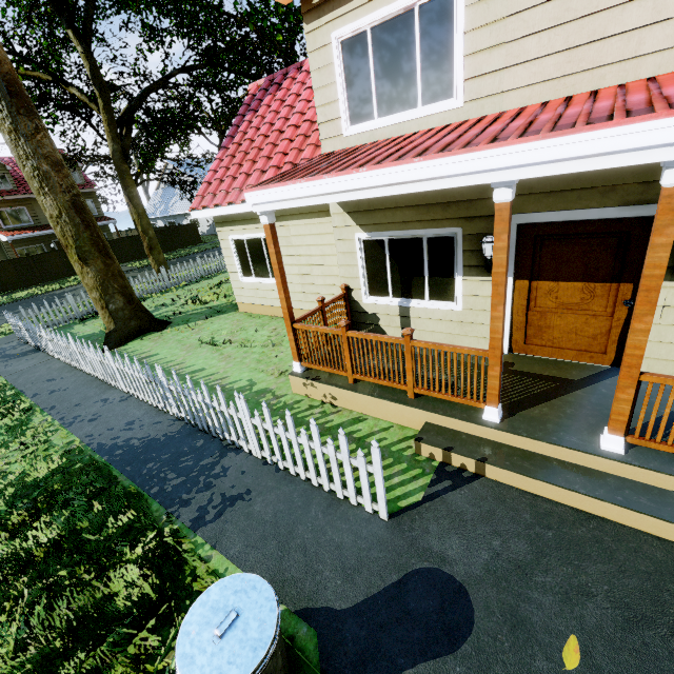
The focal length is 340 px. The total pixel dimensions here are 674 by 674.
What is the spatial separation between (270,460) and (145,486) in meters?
1.79

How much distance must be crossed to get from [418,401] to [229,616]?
11.0 ft

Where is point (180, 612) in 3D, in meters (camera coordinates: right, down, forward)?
(-1.50, 2.64, 3.23)

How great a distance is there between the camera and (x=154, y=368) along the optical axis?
8312 millimetres

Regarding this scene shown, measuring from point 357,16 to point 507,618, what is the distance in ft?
24.3

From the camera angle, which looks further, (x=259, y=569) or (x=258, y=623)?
(x=259, y=569)

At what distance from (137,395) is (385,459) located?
5524mm

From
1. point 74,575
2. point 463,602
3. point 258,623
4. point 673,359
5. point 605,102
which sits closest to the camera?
point 258,623

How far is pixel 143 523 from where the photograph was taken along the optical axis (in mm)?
4164

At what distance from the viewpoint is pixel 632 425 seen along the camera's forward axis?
12.7 ft

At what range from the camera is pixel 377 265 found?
21.3 ft

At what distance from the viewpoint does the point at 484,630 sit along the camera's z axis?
2.75 meters

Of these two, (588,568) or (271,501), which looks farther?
(271,501)

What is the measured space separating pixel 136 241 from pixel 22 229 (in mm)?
8029

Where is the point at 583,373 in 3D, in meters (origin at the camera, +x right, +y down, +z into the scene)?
(3.58, 0.53, 4.88)

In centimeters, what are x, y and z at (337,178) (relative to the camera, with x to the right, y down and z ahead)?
(1, -184, 392)

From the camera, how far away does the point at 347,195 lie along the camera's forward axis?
401cm

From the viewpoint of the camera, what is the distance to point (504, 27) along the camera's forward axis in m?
4.07

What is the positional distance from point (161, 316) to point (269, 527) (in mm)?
10316

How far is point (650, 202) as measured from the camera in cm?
397

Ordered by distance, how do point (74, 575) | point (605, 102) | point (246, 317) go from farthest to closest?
point (246, 317)
point (74, 575)
point (605, 102)

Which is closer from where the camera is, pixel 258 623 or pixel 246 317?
pixel 258 623

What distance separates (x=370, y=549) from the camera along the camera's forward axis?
3.50m
